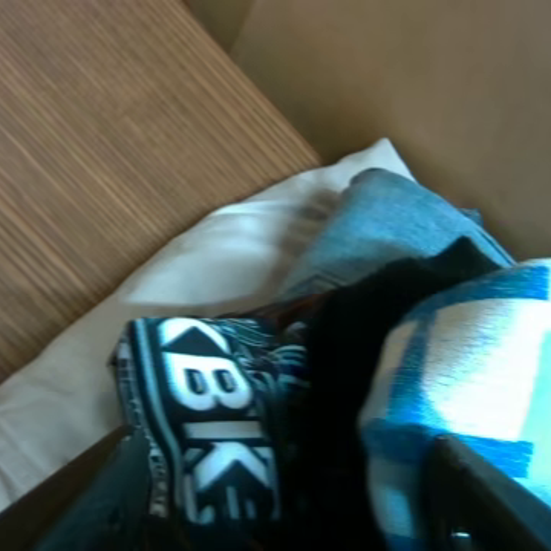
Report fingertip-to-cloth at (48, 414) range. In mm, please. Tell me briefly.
Something like 98 millimetres.
